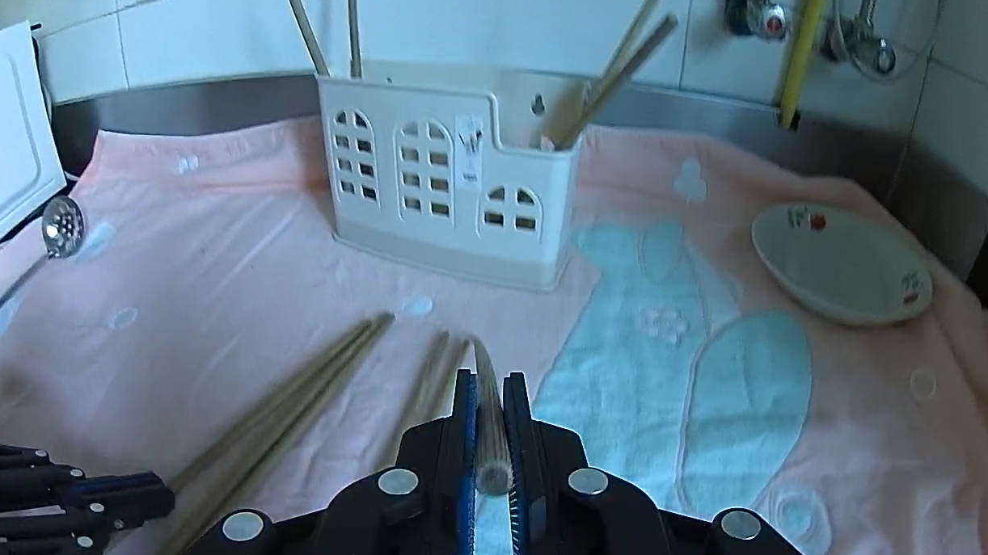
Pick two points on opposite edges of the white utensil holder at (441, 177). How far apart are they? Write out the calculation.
Real size ≈ 15.5 cm
Edges: (430, 268), (454, 66)
Size in pixels = sqrt((454 - 430)^2 + (268 - 66)^2) = 203 px
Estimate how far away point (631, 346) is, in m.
0.313
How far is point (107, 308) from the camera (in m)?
0.318
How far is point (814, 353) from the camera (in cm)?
29.8
